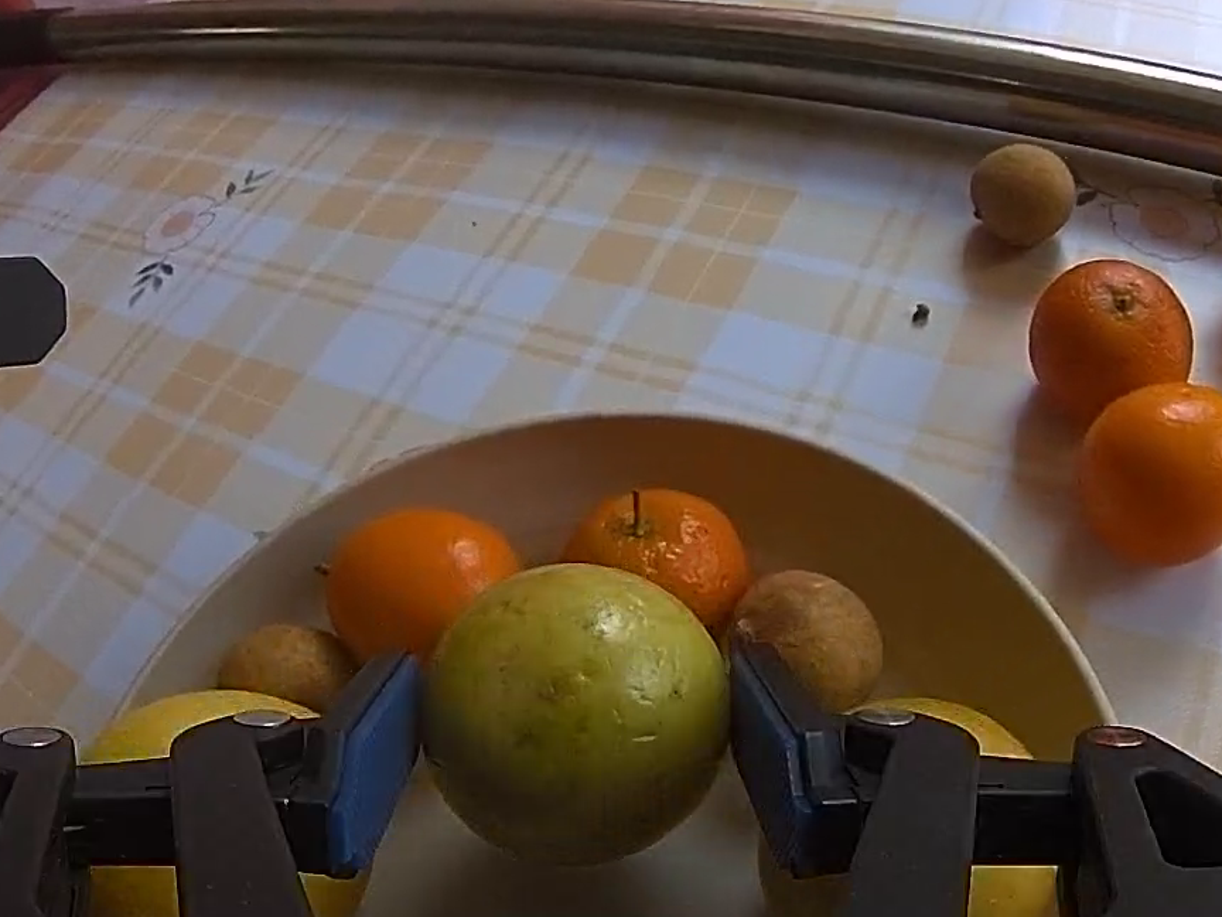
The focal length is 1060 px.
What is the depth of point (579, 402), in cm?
26.2
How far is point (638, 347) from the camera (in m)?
0.269
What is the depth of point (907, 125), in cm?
29.7
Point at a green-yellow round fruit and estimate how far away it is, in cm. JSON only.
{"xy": [572, 695], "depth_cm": 11.7}
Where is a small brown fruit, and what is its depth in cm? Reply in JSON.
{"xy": [808, 619], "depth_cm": 17.8}
